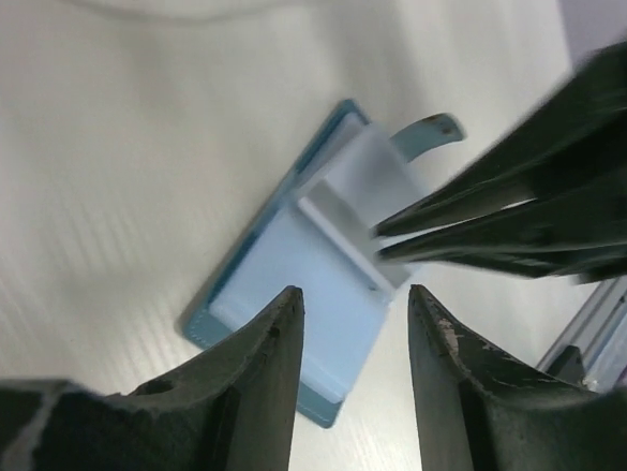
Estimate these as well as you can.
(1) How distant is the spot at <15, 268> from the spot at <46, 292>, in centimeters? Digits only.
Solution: 1.3
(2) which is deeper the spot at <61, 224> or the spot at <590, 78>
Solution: spot at <61, 224>
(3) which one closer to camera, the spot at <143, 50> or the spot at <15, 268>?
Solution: spot at <15, 268>
